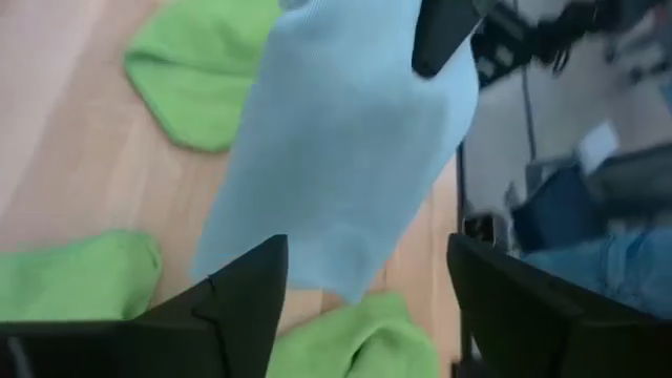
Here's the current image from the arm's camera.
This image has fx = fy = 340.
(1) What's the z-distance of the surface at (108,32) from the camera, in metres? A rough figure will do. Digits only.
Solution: 0.27
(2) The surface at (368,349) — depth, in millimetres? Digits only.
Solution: 284
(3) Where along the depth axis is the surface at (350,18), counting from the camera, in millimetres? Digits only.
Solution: 104
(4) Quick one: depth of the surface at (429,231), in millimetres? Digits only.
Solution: 403
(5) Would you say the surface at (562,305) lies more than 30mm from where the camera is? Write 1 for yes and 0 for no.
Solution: 1
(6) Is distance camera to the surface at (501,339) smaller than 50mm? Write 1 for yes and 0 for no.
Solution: 0
